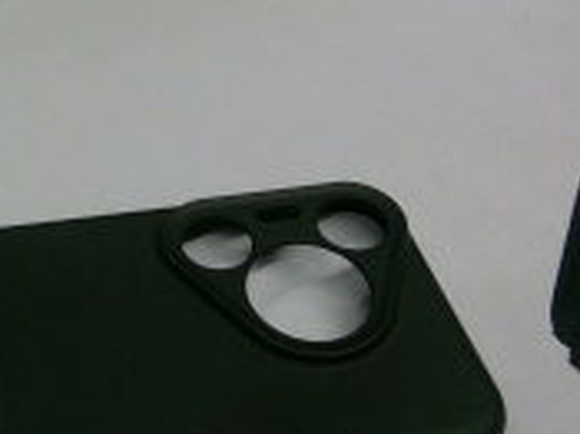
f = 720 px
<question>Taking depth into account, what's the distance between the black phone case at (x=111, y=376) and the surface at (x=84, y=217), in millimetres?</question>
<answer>Just about 48 millimetres.</answer>
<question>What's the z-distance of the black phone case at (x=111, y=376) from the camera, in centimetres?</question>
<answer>It's about 15.3 centimetres away.</answer>
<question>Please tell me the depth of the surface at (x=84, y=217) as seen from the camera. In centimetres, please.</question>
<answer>It's 18.3 centimetres away.</answer>
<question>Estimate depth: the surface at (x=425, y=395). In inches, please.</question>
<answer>Looks like 6.4 inches.</answer>
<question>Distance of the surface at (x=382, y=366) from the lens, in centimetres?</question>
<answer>Approximately 16.5 centimetres.</answer>
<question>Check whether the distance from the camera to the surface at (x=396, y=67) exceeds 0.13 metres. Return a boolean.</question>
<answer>true</answer>
